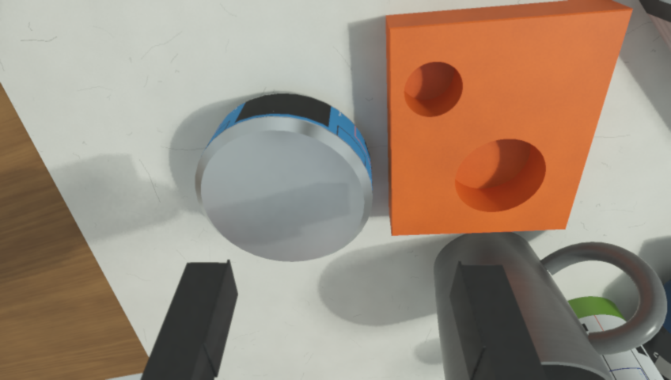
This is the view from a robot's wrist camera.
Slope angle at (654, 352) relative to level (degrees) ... 78
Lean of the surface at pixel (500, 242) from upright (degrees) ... 6
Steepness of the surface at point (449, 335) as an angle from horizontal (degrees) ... 87
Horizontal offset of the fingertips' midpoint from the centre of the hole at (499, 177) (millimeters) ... 73
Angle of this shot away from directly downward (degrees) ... 35
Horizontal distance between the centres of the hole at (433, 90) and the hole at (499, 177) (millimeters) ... 57
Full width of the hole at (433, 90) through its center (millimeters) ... 24
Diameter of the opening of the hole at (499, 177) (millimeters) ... 42
